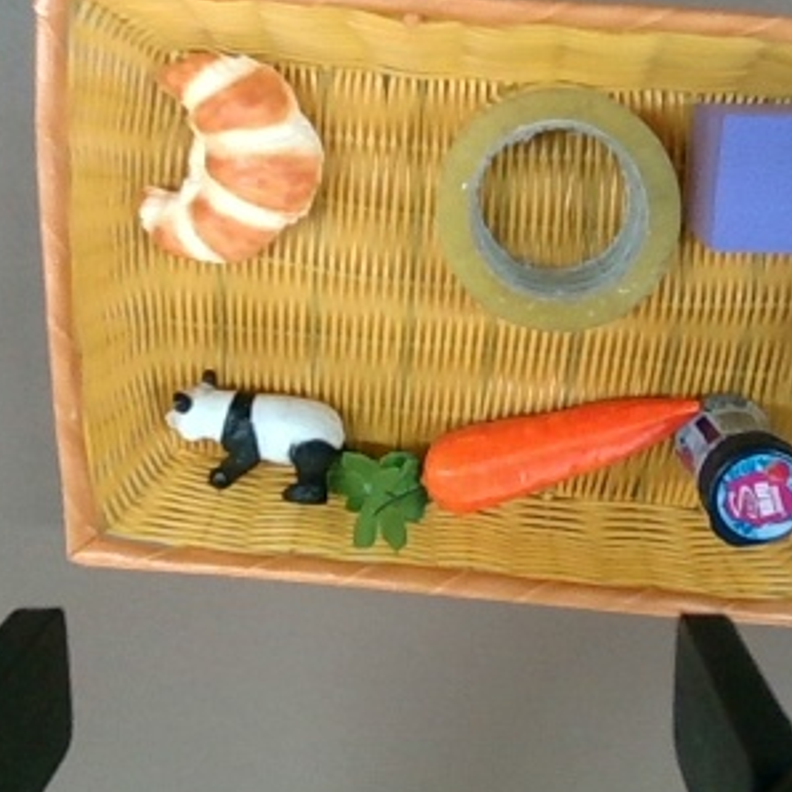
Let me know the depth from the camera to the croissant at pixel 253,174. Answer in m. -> about 0.465m
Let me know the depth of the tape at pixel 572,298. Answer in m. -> about 0.476m
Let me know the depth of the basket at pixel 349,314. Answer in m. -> about 0.532m
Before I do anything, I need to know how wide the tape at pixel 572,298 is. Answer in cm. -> about 11.0cm
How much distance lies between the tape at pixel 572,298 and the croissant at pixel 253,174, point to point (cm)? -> about 15.6cm
